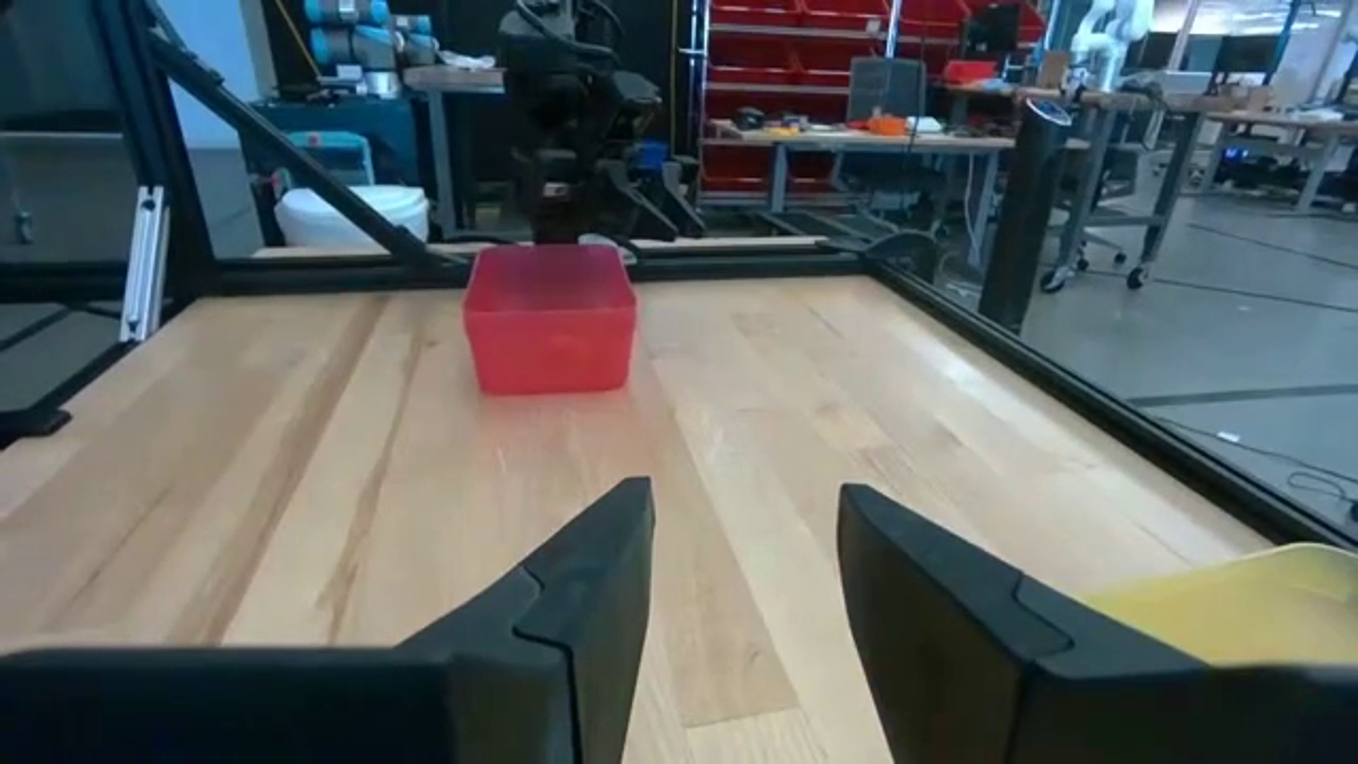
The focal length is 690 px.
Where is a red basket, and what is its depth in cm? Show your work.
Position in the image: (563, 340)
Edge pixels: (466, 322), (635, 316)
Size in the image = sqrt((635 - 466)**2 + (322 - 316)**2) = 169 px
True size ~ 11.8 cm
Depth = focal length * true size / size in the image = 690 * 11.8 / 169 = 48.2 cm
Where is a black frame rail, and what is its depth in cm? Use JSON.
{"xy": [149, 60], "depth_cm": 58.4}
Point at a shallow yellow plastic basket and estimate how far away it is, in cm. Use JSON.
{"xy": [1261, 608], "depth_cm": 27.2}
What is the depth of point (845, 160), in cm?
357.0
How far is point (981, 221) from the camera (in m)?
3.757
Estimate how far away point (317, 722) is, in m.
0.035
